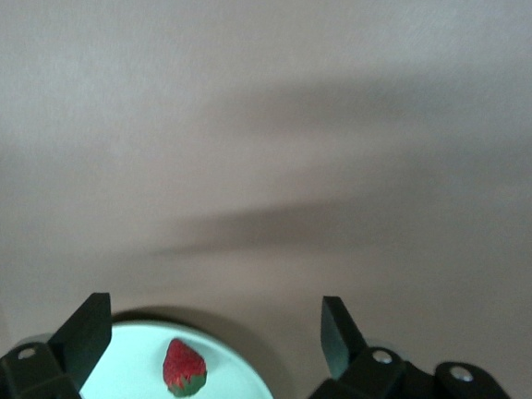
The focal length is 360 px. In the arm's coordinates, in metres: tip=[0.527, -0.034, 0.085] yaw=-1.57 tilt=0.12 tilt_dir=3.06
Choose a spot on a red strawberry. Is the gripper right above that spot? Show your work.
Red strawberry: pixel (184, 366)
Spot straight below the gripper: (225, 242)
Offset right in the picture ≈ -0.031 m
Offset up in the picture ≈ -0.085 m
Picture right, in the arm's axes = (cos(yaw), sin(yaw)) = (cos(-1.57), sin(-1.57)) = (0.001, -1.000)
Picture up, in the arm's axes = (-sin(yaw), cos(yaw)) = (1.000, 0.001)
Move = offset right × picture right + offset up × picture up = -0.031 × (0.001, -1.000) + (-0.085) × (1.000, 0.001) = (-0.085, 0.031) m
Goal = tip + move = (0.527, -0.034) + (-0.085, 0.031) = (0.442, -0.003) m
Distance to move = √((-0.085)² + 0.031²) = 0.090 m
Lined up (within 0.02 m)? 0.090 ≥ 0.02, so no
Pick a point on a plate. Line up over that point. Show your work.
Plate: pixel (128, 370)
Spot straight below the gripper: (225, 242)
Offset right in the picture ≈ -0.078 m
Offset up in the picture ≈ -0.105 m
Picture right, in the arm's axes = (cos(yaw), sin(yaw)) = (cos(-1.57), sin(-1.57)) = (0.001, -1.000)
Picture up, in the arm's axes = (-sin(yaw), cos(yaw)) = (1.000, 0.001)
Move = offset right × picture right + offset up × picture up = -0.078 × (0.001, -1.000) + (-0.105) × (1.000, 0.001) = (-0.105, 0.078) m
Goal = tip + move = (0.527, -0.034) + (-0.105, 0.078) = (0.422, 0.044) m
Distance to move = √((-0.105)² + 0.078²) = 0.131 m
Already lined up (within 0.02 m)? 0.131 ≥ 0.02, so no
